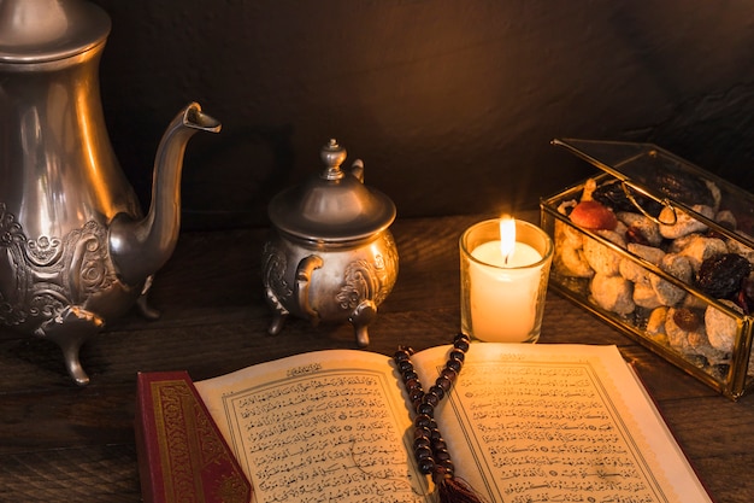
Question: Please compare the brown bead string and the point at (673, 21) and say which is nearer to the camera.
Answer: the brown bead string

Question: i need the depth for the teapot foot seen at (71, 337)
Answer in inches.
Answer: 32 inches

Question: How far into the scene is the silver teapot seen at (329, 249), counting from the camera, in inches?
Answer: 32 inches

Question: Estimate how far from the lens the dried date seen at (723, 275) is. Answer in inches.
Answer: 32 inches

Question: The glass candle holder is how far from the camera, in inches?
Answer: 33 inches

Question: Is the gap between the camera and the point at (189, 28) smaller than 50 inches? (Y/N)
Answer: Y

